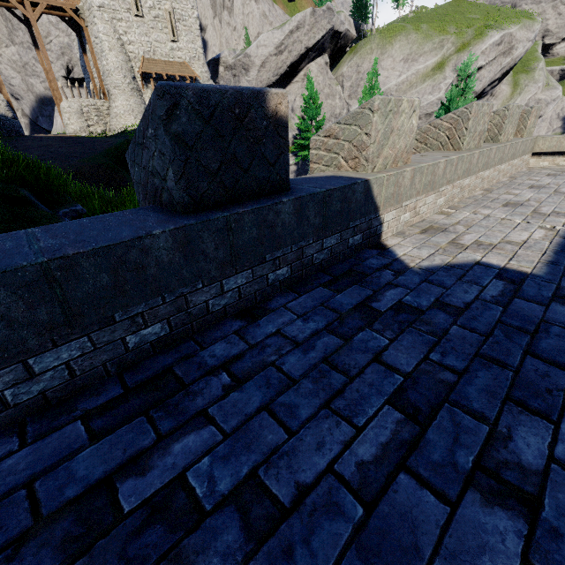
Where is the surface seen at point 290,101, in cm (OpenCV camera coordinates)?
(108, -2602, 4072)

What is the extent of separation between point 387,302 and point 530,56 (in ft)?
233

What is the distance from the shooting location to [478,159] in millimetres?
6605

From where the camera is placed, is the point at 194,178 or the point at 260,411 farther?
the point at 194,178

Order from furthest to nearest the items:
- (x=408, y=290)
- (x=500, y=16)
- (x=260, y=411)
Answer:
1. (x=500, y=16)
2. (x=408, y=290)
3. (x=260, y=411)

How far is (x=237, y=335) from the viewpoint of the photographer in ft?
8.70

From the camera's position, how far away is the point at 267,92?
2.69 metres

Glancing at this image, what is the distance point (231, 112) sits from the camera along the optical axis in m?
2.51

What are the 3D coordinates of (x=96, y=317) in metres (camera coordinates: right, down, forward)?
(-1.35, 0.25, 2.05)

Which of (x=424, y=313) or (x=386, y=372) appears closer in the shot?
(x=386, y=372)

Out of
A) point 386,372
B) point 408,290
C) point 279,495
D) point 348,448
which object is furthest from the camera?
point 408,290

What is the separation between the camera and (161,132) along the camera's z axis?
228 centimetres

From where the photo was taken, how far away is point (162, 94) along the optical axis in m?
2.12

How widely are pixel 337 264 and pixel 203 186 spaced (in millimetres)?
2106

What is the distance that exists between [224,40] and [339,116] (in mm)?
28154

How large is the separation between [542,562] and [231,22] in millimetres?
67747

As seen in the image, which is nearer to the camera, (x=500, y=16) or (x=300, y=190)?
(x=300, y=190)

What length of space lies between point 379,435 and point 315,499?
553mm

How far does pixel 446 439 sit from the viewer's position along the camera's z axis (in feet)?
5.67

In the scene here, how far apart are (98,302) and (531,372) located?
3273 mm

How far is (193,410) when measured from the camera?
1.98 m

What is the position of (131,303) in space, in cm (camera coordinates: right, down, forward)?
(-117, 16, 220)

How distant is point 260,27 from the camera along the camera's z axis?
162 ft
